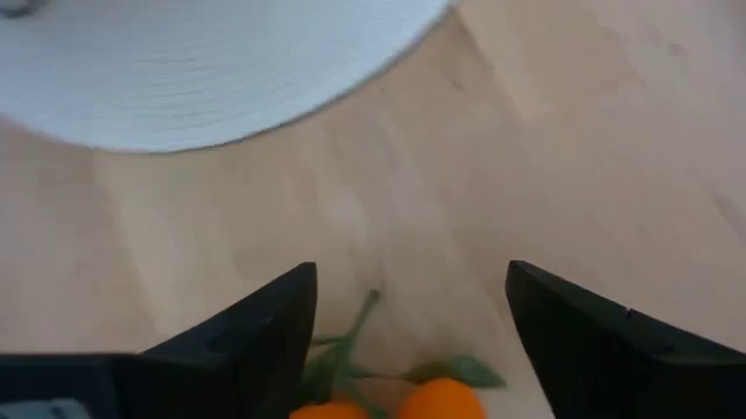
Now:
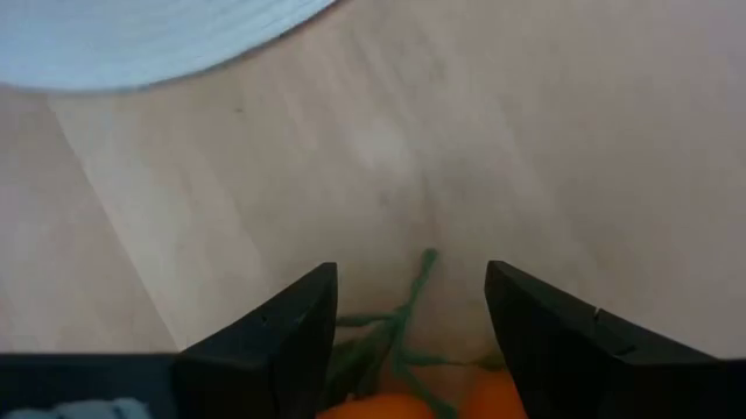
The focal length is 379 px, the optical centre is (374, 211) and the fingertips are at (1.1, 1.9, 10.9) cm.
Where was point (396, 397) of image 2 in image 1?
[345, 404]
